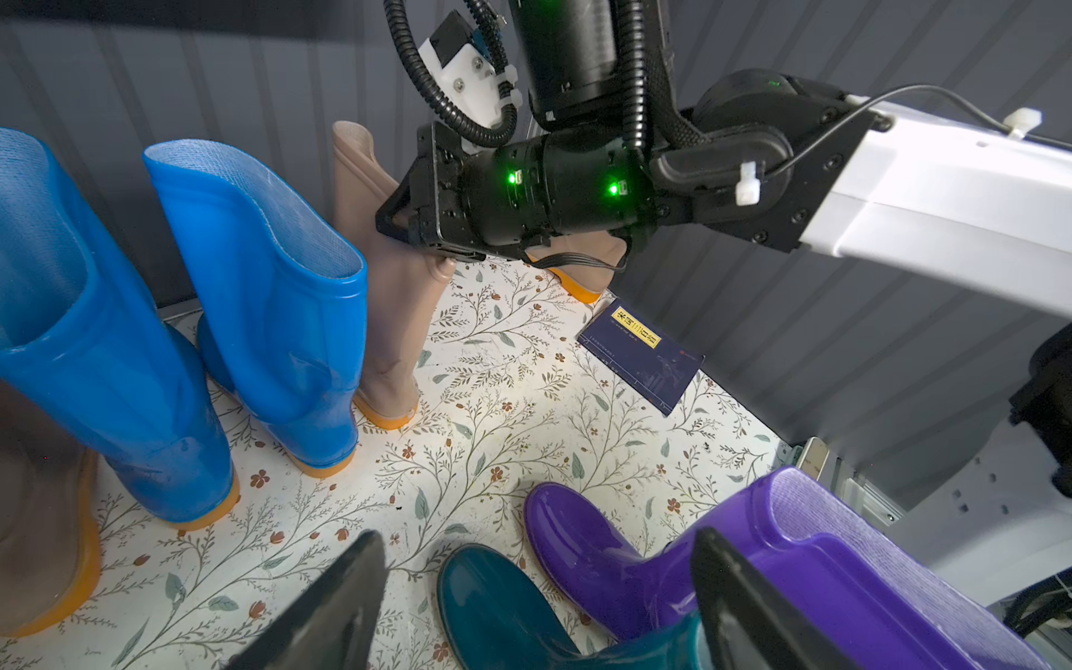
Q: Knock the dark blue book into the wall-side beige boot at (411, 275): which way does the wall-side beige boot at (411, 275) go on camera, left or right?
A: Left.
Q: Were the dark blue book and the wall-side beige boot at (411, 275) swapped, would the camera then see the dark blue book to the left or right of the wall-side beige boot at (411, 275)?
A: Left.
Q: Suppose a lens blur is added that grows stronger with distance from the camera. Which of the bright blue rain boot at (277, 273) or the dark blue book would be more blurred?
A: The dark blue book.
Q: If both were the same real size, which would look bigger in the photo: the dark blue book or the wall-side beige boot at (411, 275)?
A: The wall-side beige boot.
